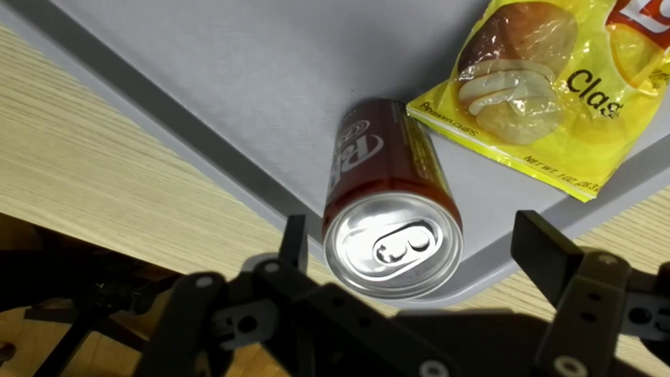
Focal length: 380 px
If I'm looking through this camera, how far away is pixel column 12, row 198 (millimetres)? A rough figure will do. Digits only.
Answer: 282
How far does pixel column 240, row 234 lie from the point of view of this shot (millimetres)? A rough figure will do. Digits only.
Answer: 289
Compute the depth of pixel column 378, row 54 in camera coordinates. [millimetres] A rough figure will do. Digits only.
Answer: 211
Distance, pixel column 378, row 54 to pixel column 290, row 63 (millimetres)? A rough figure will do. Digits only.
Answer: 50
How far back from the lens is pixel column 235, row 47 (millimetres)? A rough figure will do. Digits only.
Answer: 214
